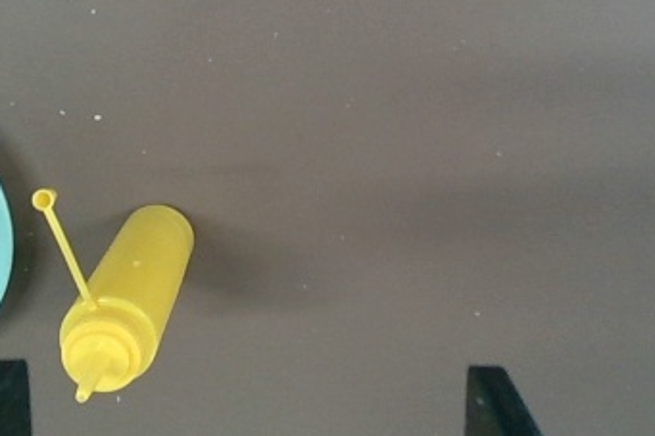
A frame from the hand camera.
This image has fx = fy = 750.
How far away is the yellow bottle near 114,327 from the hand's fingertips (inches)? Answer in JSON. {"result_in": 8.0}
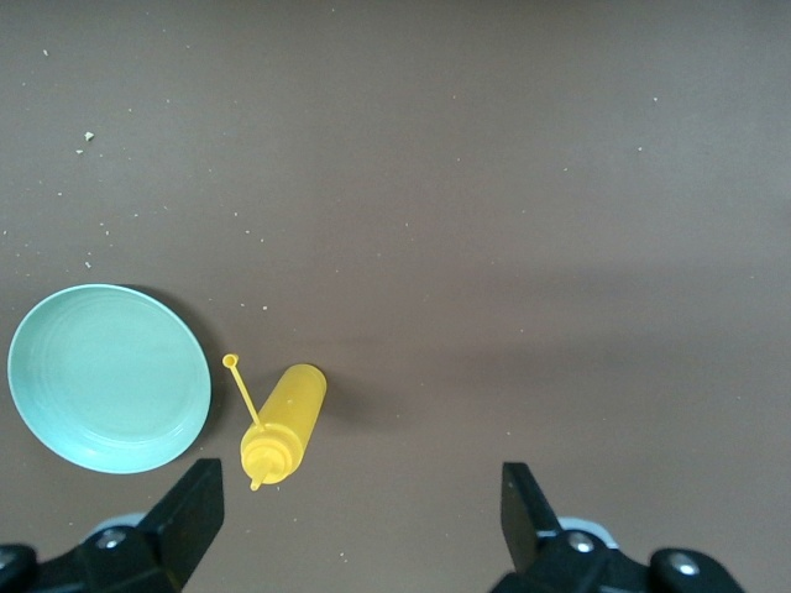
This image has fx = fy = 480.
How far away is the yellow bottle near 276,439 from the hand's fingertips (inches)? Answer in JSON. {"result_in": 8.2}
